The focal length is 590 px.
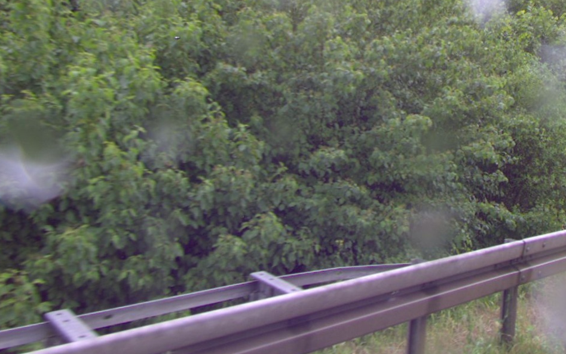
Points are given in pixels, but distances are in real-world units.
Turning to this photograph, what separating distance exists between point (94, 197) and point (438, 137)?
3575 millimetres

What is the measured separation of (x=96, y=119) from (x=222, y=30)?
5.81ft

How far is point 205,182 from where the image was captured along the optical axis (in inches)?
167

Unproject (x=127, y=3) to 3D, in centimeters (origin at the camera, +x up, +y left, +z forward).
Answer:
(161, 149, 565)

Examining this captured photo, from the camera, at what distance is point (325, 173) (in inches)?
214

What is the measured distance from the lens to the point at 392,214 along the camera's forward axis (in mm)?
6793

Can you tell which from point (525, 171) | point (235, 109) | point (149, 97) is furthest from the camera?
point (525, 171)

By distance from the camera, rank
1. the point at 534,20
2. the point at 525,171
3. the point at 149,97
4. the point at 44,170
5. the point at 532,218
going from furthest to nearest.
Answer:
the point at 534,20 > the point at 525,171 > the point at 532,218 > the point at 149,97 > the point at 44,170

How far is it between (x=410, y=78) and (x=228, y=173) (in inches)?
122

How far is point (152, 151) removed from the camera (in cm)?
403

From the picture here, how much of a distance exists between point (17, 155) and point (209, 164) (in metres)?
1.24

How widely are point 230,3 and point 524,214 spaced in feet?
13.7

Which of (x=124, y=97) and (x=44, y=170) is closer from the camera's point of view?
(x=124, y=97)

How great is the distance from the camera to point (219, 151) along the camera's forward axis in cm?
425

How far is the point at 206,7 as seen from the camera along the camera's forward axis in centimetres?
613

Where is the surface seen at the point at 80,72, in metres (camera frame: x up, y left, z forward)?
(0.72, 1.45, 4.29)

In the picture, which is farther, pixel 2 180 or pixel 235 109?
pixel 235 109

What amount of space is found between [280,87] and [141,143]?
1234 millimetres

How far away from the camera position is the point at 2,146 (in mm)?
3623

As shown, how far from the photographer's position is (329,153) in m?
4.31

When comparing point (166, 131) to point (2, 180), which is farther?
point (166, 131)

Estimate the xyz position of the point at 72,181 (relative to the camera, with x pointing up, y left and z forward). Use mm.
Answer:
(-21, 1323, 3817)

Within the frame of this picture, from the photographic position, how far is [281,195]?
428cm
